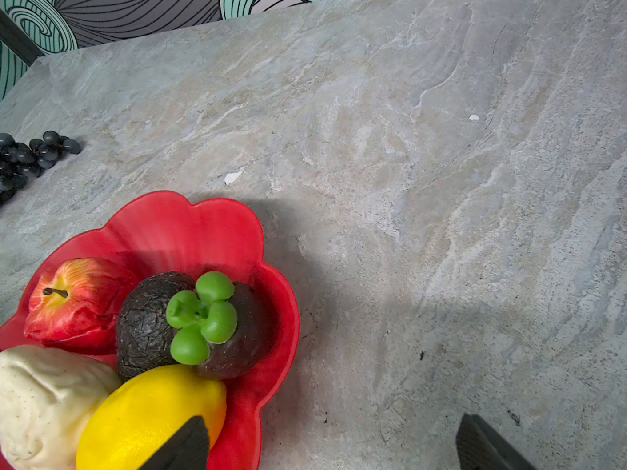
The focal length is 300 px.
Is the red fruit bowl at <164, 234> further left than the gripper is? yes
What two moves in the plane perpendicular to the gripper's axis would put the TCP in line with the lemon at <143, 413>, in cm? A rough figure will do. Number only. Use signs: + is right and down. (-10, 6)
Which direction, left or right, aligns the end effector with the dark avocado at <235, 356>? left
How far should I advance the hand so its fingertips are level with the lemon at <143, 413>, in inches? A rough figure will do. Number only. 2
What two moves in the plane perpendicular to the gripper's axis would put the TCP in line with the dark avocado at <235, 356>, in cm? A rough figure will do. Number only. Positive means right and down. (-5, 4)
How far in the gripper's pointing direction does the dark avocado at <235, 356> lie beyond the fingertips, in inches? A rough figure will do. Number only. 3
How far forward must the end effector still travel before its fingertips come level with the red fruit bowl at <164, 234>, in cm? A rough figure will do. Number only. 18
